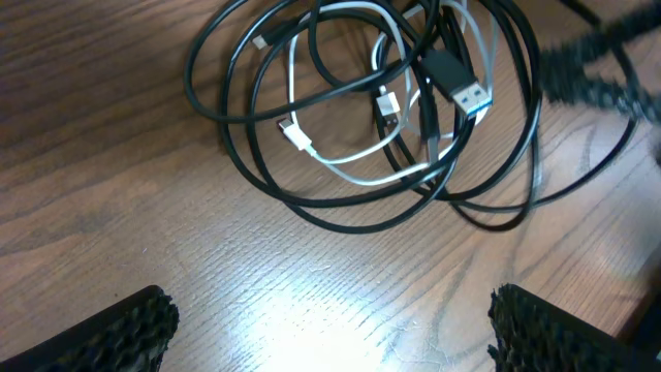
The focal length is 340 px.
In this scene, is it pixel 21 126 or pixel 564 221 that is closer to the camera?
pixel 21 126

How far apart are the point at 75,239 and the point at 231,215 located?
82mm

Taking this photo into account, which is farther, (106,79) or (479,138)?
(479,138)

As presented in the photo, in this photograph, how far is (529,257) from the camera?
30.1 cm

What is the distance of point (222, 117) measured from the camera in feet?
0.651

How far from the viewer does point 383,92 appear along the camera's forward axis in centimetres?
24.2

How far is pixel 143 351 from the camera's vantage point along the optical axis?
0.276 ft

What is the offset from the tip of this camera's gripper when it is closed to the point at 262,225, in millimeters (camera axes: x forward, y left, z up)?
(120, 44, 8)

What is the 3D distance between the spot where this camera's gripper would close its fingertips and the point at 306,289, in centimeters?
13.6

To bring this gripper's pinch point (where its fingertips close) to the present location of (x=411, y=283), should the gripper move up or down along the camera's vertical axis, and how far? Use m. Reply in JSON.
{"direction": "down", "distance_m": 0.040}

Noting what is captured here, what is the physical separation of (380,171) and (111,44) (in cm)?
18.4

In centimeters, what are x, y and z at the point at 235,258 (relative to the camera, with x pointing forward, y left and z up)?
(20.9, 6.1, -4.5)

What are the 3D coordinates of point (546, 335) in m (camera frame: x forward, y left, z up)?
(0.074, -0.048, -0.033)

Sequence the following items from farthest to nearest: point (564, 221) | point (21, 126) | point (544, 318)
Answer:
point (564, 221), point (21, 126), point (544, 318)

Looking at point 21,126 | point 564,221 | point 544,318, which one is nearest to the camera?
point 544,318

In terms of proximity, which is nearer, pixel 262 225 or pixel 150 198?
pixel 150 198

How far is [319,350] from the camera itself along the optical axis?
0.750ft

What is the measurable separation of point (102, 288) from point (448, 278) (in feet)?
0.776

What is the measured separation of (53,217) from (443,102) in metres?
0.268

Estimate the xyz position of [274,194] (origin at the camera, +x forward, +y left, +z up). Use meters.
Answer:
(0.214, 0.038, -0.005)

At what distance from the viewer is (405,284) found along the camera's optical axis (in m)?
0.254

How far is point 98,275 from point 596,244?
0.425 metres

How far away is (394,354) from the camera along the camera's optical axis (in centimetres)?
25.0

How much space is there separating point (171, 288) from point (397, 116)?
186 mm

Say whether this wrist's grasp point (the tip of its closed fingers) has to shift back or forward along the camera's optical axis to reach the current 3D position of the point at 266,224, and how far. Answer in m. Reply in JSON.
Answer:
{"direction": "forward", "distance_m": 0.121}

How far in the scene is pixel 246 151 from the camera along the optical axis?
212 mm

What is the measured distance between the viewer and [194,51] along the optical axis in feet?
0.654
